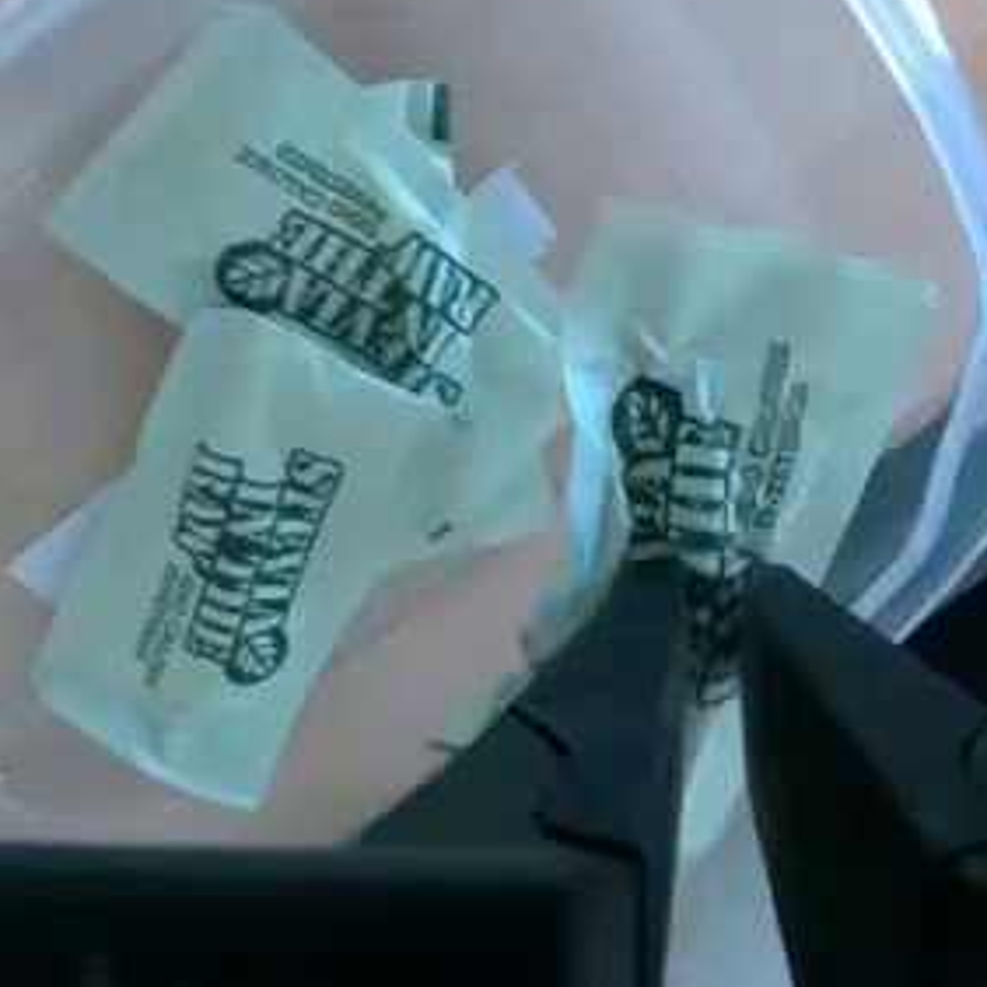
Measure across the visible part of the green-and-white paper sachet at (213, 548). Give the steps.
True size ~ 3.3 cm
Opposite edges: (111, 497), (352, 618)
Apparent size = sqrt((352 - 111)**2 + (618 - 497)**2) = 270 px
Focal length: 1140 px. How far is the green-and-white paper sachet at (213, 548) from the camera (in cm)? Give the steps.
Depth = focal length * true size / apparent size = 1140 * 3.3 / 270 = 13.9 cm
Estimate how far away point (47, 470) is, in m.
0.14
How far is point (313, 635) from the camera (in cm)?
14.0
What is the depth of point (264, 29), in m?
0.12
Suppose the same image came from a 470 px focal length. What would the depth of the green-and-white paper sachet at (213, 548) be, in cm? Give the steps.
Depth = focal length * true size / apparent size = 470 * 3.3 / 270 = 5.7 cm
